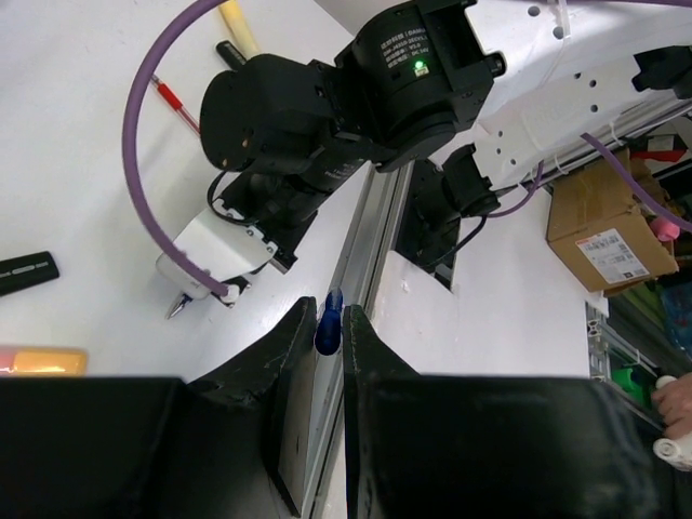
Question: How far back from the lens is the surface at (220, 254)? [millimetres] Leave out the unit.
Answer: 301

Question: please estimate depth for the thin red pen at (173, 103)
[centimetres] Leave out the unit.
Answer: 45.5

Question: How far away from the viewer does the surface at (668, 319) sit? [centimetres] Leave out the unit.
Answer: 356.7

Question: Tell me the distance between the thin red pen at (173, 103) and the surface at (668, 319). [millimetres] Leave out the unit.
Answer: 4322

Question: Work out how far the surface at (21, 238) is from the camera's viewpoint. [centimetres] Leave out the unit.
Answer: 33.9

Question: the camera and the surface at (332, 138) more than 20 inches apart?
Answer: No

